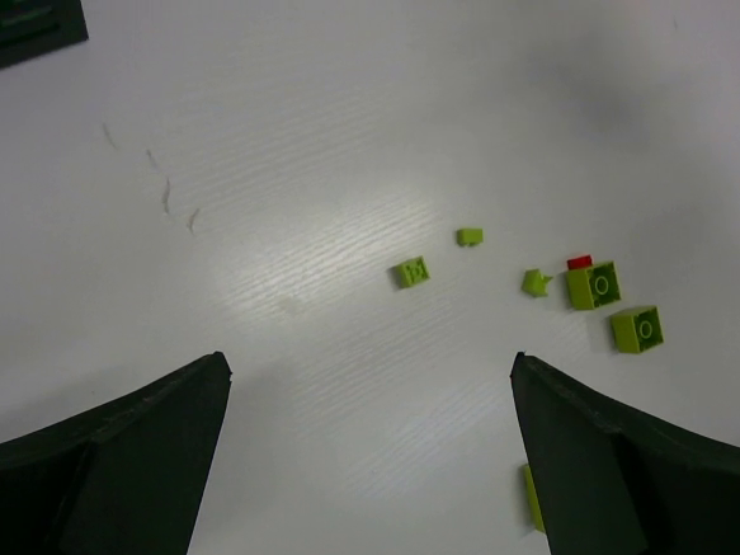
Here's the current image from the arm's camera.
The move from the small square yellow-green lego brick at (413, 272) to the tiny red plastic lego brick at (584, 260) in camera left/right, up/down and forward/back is 13.6 centimeters to the right, 1.4 centimeters up and 6.9 centimeters forward.
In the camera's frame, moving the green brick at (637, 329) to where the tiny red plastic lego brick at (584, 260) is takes 4.5 centimeters to the left, 5.4 centimeters up and 0.6 centimeters back.
